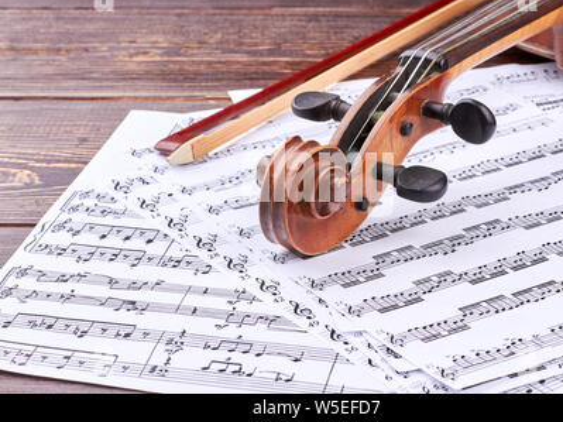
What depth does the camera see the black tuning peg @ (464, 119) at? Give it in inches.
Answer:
22.1 inches.
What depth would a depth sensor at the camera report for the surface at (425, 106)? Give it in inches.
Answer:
That's 22.8 inches.
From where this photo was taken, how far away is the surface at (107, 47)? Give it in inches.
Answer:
That's 29.6 inches.
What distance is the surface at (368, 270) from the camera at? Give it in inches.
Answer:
Somewhere near 21.9 inches.
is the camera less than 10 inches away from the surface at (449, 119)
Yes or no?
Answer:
No
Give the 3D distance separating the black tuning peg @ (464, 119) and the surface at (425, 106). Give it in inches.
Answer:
Around 0.9 inches.
